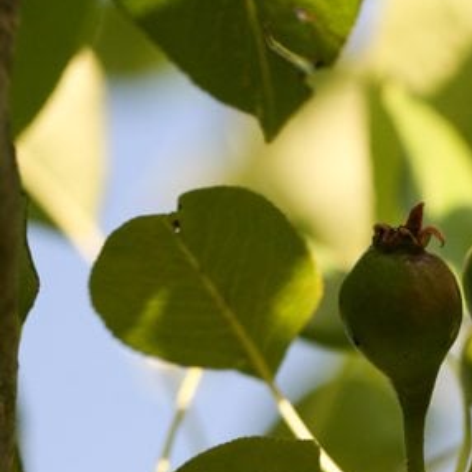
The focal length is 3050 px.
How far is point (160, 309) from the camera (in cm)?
45.2
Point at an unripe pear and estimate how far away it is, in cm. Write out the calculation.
Location: (403, 307)
Opposite edges: (410, 406), (411, 210)
Apparent span = √((411 − 410)² + (406 − 210)²) = 196 px
Actual span ≈ 2.7 cm
Depth = focal length × actual span / apparent span = 3050 × 2.7 / 196 = 42.0 cm
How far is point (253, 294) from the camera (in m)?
0.453
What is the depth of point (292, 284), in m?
0.454
